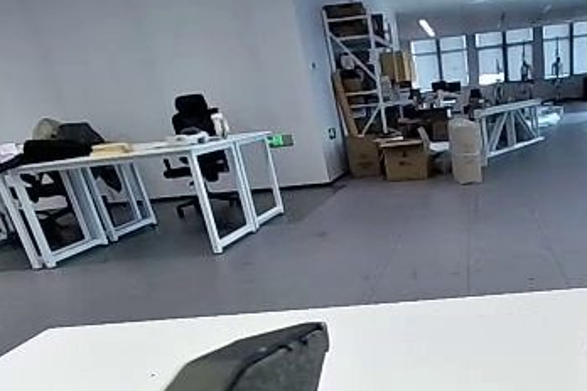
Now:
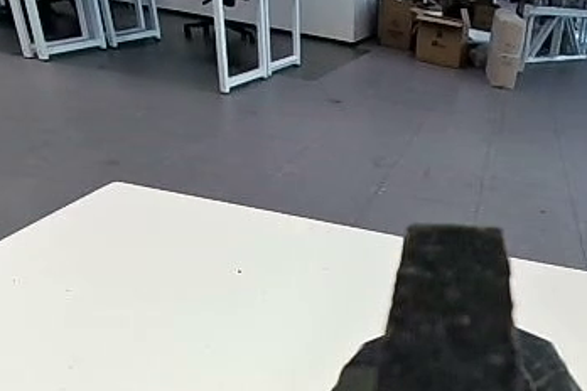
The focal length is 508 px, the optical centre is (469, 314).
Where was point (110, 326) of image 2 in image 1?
out of view
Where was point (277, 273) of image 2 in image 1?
hidden
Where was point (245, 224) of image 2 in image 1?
[168, 335]
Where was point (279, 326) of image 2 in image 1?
out of view
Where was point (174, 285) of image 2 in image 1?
out of view
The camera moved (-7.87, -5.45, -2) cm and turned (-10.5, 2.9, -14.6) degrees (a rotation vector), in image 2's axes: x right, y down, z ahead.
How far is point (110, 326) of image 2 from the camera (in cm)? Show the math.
Match in image 1: out of view, so can't triangulate
Estimated depth ≈ 33.1 cm
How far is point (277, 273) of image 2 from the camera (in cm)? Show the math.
Match in image 1: hidden, so can't triangulate
Estimated depth ≈ 40.4 cm
